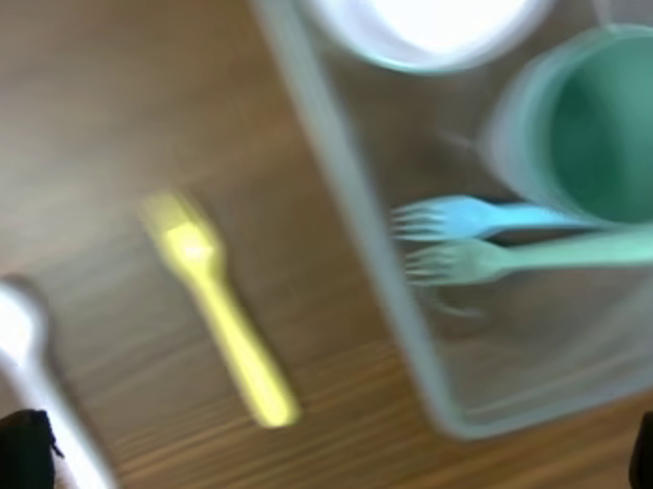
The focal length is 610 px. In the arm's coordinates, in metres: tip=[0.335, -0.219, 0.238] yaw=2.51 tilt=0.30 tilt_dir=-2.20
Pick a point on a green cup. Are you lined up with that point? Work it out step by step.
Green cup: pixel (609, 138)
Where the gripper would land: (346, 217)
Offset right in the picture ≈ 0.100 m
Offset up in the picture ≈ 0.047 m
Picture right, in the arm's axes = (cos(yaw), sin(yaw)) = (cos(2.51), sin(2.51)) = (-0.807, 0.590)
Picture up, in the arm's axes = (-sin(yaw), cos(yaw)) = (-0.590, -0.807)
Move = offset right * picture right + offset up * picture up = 0.100 * (-0.807, 0.590) + 0.047 * (-0.590, -0.807) = (-0.108, 0.021) m
Goal = tip + move = (0.335, -0.219) + (-0.108, 0.021) = (0.227, -0.198) m
Length of the move = sqrt((-0.108)^2 + 0.021^2) = 0.110 m
Lined up (within 0.02 m)? 0.110 >= 0.02, so no
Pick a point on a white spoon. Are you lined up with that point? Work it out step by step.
White spoon: pixel (4, 317)
Where the gripper would land: (346, 217)
Offset right in the picture ≈ -0.199 m
Offset up in the picture ≈ -0.060 m
Picture right, in the arm's axes = (cos(yaw), sin(yaw)) = (cos(2.51), sin(2.51)) = (-0.807, 0.590)
Picture up, in the arm's axes = (-sin(yaw), cos(yaw)) = (-0.590, -0.807)
Move = offset right * picture right + offset up * picture up = -0.199 * (-0.807, 0.590) + (-0.060) * (-0.590, -0.807) = (0.196, -0.069) m
Goal = tip + move = (0.335, -0.219) + (0.196, -0.069) = (0.531, -0.288) m
Length of the move = sqrt(0.196^2 + (-0.069)^2) = 0.208 m
Lined up (within 0.02 m)? 0.208 >= 0.02, so no
